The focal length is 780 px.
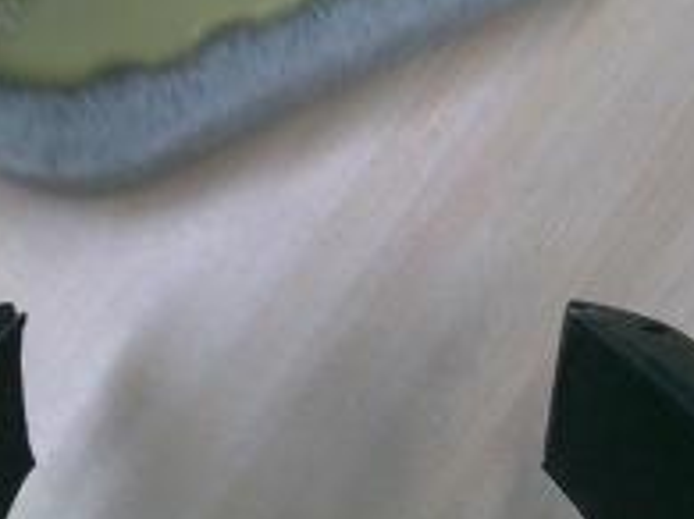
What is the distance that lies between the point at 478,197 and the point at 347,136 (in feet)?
0.082

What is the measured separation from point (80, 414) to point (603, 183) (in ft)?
0.325

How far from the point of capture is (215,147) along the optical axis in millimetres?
137

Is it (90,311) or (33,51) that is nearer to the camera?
(33,51)

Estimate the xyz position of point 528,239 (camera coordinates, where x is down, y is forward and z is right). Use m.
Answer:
(-0.003, 0.141, 0.030)

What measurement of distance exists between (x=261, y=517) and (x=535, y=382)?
5.2 centimetres

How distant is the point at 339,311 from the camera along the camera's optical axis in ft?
0.445

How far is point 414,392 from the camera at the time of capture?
135mm

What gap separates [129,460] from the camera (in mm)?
128

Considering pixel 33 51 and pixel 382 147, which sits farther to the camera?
pixel 382 147

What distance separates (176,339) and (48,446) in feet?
0.096

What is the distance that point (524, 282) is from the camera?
14.0 cm

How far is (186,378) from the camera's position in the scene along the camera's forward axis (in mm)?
131

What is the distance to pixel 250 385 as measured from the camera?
0.132 metres

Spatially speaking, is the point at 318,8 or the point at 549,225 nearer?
the point at 318,8

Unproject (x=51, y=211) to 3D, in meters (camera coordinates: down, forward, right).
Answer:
(-0.009, 0.132, -0.053)

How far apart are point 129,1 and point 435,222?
0.206 feet

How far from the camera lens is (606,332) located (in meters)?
0.094

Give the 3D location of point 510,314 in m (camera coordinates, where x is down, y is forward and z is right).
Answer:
(0.010, 0.139, 0.027)

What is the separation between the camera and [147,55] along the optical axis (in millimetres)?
112

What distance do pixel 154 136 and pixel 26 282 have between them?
38 millimetres
